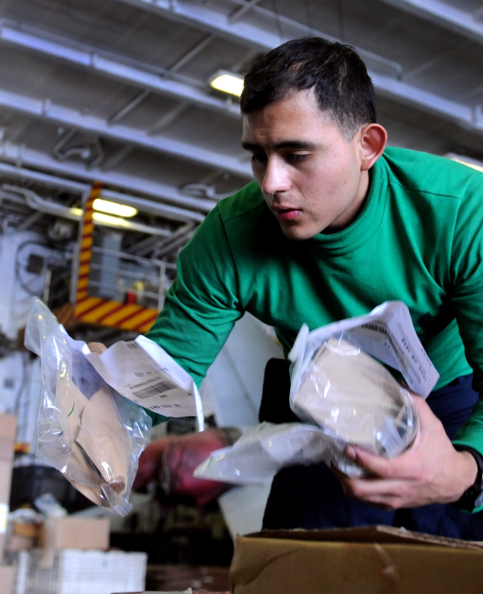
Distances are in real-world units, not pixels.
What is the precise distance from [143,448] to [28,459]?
730 cm

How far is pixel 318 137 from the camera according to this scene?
1.00 meters

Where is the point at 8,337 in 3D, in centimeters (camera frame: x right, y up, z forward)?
(-270, -47, 775)

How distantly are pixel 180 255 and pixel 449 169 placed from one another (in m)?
0.51

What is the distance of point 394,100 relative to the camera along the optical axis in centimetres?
538

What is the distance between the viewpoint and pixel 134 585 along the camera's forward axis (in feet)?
11.7

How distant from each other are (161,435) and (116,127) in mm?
3232

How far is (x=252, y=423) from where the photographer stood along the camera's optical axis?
114 inches

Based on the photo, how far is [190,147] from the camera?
6.24 m

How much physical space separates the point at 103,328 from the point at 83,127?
2.34 meters

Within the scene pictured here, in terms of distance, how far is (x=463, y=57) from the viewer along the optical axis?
4988 mm

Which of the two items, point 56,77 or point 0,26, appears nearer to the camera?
point 0,26

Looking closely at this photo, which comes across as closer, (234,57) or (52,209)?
(234,57)

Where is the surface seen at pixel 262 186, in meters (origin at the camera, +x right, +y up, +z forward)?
(0.03, 0.17, 1.04)

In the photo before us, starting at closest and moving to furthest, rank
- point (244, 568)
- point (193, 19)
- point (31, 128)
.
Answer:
point (244, 568), point (193, 19), point (31, 128)

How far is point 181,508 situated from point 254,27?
456 cm

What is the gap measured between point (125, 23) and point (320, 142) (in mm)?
4194

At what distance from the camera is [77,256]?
6.80 metres

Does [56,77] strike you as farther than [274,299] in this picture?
Yes

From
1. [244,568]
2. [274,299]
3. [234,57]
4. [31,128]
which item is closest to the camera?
[244,568]

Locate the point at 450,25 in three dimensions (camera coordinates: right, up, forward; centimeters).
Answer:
(134, 174, 427)

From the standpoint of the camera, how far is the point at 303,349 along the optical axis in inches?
27.7

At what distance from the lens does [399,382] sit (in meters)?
0.85
